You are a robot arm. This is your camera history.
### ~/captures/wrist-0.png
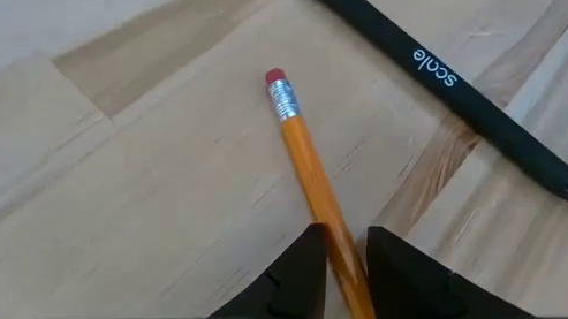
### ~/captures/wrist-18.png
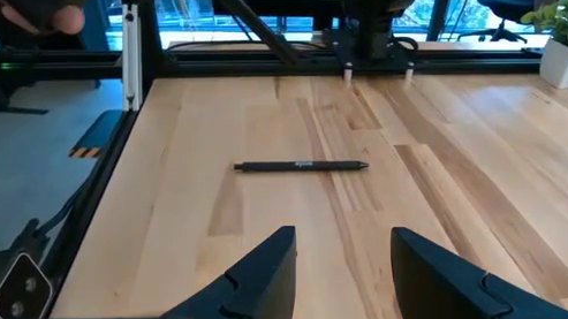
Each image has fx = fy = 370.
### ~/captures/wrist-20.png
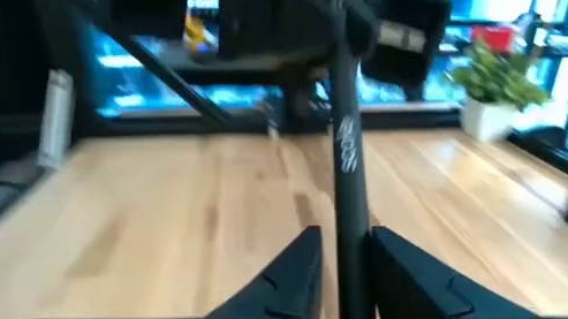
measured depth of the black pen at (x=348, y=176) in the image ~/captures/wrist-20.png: 11 centimeters
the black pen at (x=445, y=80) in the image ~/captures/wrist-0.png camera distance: 10 centimeters
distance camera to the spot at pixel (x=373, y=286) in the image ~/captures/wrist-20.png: 9 centimeters
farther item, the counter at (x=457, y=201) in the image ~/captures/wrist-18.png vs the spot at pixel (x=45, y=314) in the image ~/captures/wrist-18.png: the counter at (x=457, y=201) in the image ~/captures/wrist-18.png
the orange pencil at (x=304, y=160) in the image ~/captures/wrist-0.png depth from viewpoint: 9 centimeters
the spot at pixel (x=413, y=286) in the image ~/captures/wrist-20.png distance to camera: 7 centimeters
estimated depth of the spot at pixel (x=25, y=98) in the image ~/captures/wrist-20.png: 76 centimeters
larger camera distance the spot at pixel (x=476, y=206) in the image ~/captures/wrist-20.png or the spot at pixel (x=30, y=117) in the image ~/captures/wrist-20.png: the spot at pixel (x=30, y=117) in the image ~/captures/wrist-20.png
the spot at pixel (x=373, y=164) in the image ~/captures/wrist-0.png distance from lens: 10 centimeters
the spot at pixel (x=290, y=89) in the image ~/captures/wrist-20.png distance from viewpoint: 67 centimeters
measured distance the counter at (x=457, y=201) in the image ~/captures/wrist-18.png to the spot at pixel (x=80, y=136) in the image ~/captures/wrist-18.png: 221 centimeters
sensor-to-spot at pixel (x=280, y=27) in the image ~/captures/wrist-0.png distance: 11 centimeters
